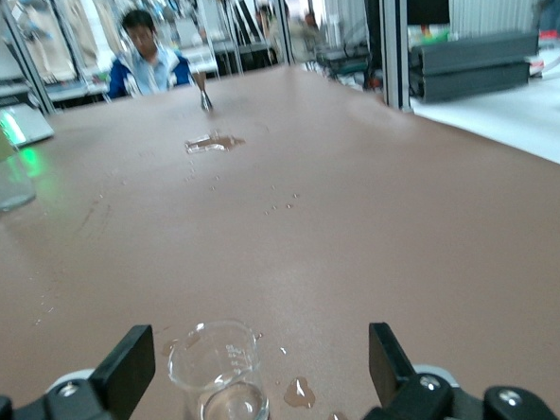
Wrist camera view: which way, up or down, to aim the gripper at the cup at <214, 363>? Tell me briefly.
In the gripper's camera frame, the direction toward the cup at <214, 363> is down.
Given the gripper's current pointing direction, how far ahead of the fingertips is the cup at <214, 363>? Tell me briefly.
Along the tool axis, the cup at <214, 363> sits beyond the tool tip by 9.7 cm.
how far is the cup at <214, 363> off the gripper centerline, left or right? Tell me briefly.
The side-to-side move that centers the gripper on the cup at <214, 363> is 4.2 cm left.
